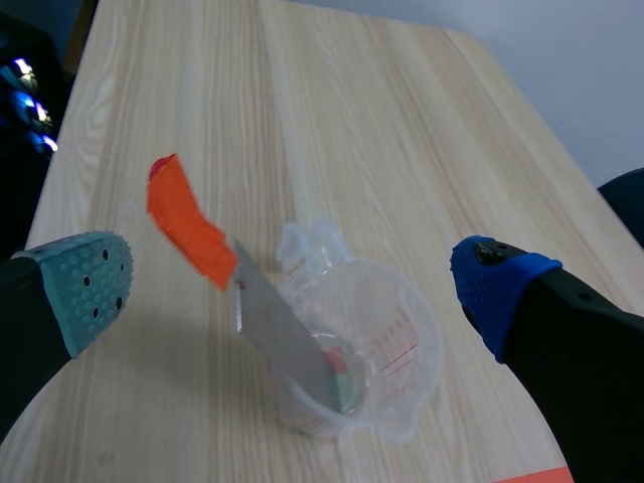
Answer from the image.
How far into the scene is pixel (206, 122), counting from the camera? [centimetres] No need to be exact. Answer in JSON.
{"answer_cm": 39}
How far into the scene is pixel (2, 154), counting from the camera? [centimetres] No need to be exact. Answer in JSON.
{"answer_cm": 93}
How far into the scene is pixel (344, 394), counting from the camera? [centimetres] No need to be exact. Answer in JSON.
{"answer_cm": 26}
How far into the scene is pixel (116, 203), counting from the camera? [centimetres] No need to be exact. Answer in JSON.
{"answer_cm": 31}
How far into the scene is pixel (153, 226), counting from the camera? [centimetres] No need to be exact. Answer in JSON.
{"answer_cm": 31}
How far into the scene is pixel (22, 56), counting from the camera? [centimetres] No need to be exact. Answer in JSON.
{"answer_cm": 79}
